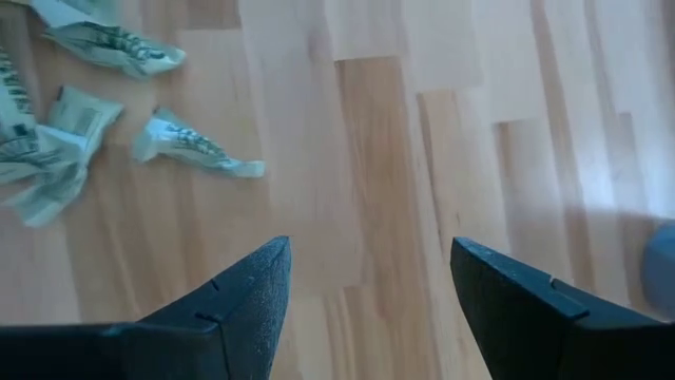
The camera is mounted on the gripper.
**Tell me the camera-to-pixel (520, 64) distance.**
I'd say 0.212 m.

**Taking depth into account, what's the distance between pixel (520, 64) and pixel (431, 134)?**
About 0.078 m.

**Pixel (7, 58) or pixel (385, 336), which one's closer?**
Pixel (7, 58), I think.

